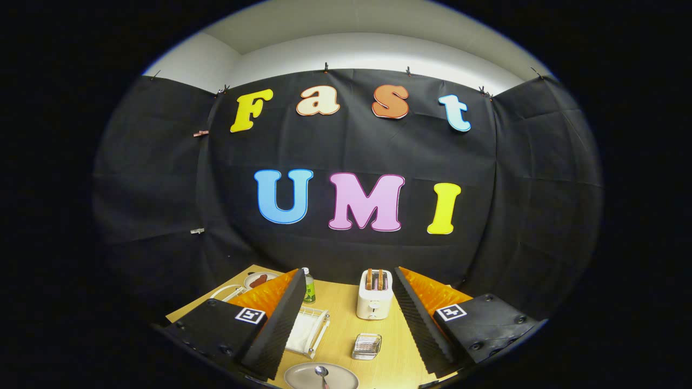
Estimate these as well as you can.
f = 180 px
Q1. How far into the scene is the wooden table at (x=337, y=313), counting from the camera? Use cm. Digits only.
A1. 56.5

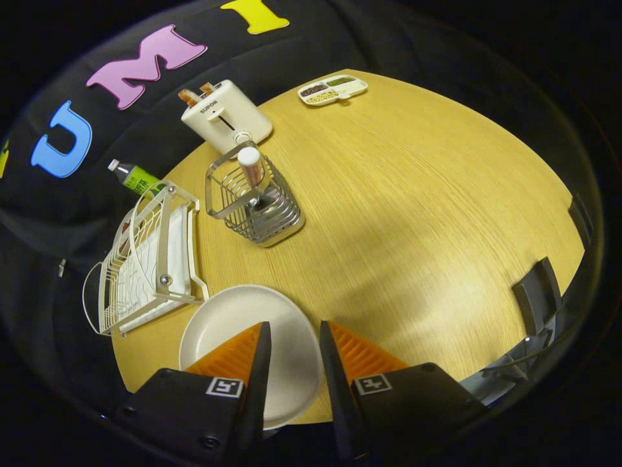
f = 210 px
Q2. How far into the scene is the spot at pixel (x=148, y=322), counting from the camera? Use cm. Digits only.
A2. 30.8

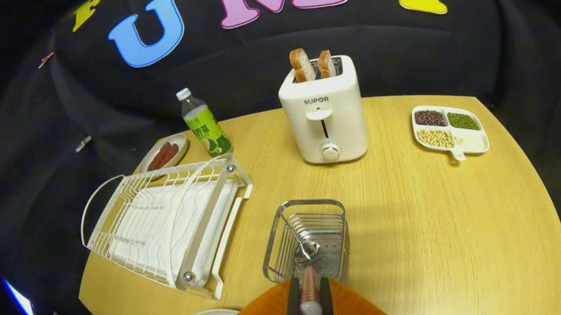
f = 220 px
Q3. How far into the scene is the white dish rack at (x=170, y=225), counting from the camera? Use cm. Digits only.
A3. 22.8

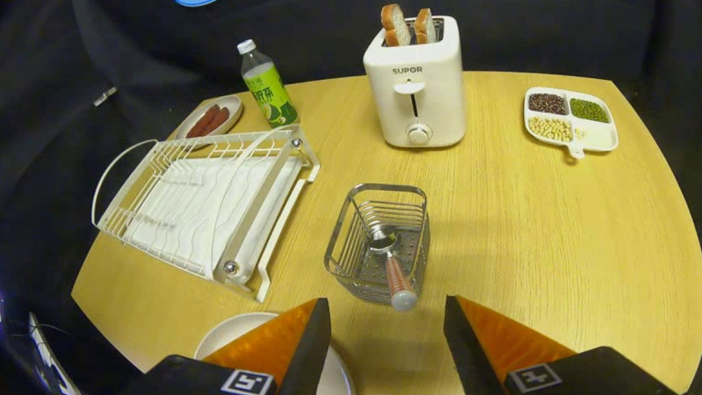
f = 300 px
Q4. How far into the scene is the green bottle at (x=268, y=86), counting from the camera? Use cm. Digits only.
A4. 46.8

